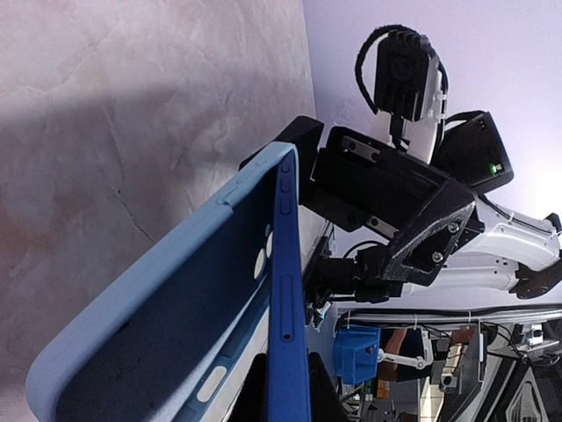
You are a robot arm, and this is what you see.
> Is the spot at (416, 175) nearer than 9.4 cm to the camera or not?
no
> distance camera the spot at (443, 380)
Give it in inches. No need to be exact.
28 in or so.
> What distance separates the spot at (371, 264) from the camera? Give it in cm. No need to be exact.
I'd say 47 cm.
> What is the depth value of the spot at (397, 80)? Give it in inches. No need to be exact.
Around 7 in.
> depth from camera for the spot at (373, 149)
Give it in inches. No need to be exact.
The spot at (373, 149) sits about 8 in away.
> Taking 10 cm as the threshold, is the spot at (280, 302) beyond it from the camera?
no
